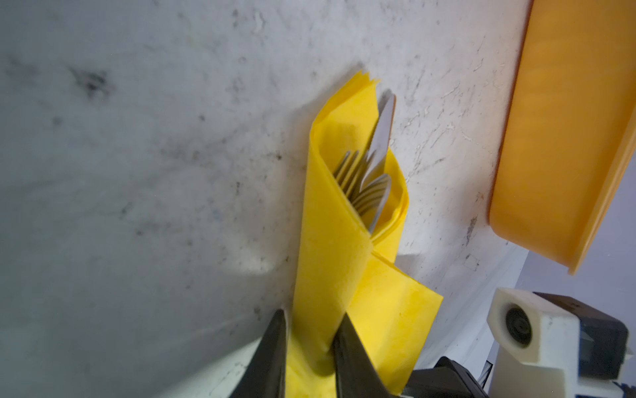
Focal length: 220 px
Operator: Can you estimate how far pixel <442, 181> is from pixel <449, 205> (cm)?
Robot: Approx. 2.6 cm
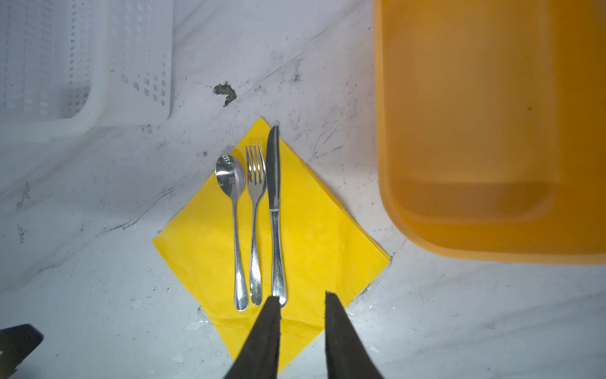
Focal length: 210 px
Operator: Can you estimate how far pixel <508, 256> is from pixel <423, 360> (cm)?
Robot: Approx. 13.3 cm
